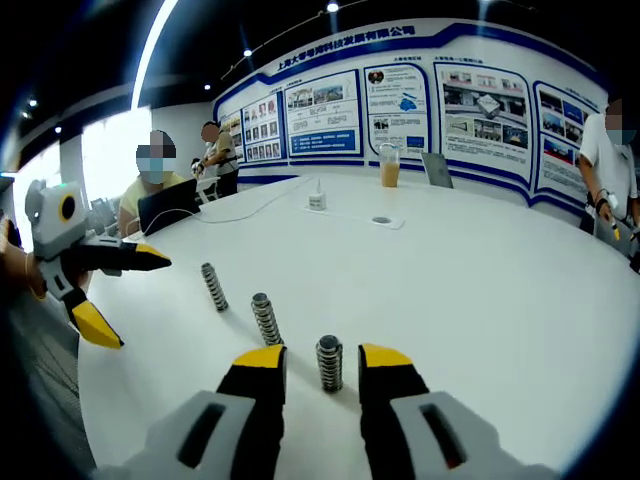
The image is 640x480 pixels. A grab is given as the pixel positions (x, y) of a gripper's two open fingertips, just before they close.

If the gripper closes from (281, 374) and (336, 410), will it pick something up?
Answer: No

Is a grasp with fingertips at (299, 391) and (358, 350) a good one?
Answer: Yes

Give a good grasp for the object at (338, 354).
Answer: [[301, 371], [358, 367]]

